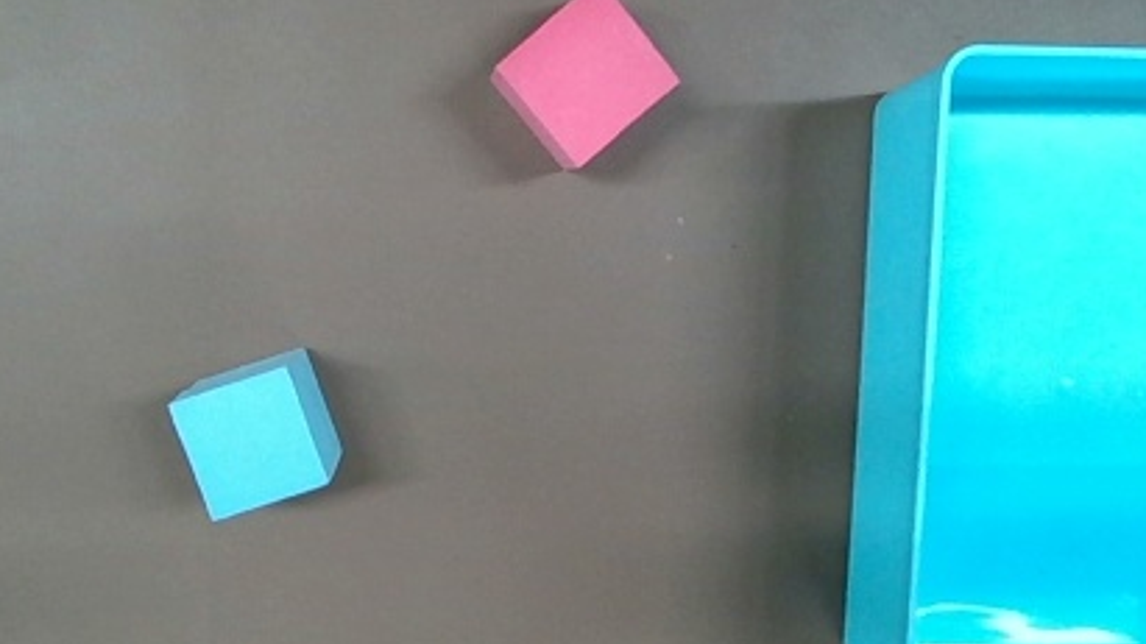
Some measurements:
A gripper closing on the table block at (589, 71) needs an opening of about 0.063 m.
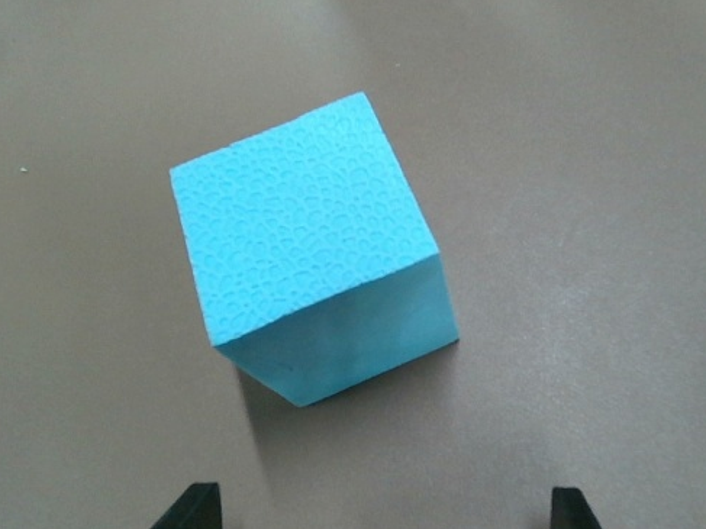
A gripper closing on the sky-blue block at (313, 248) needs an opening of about 0.060 m.
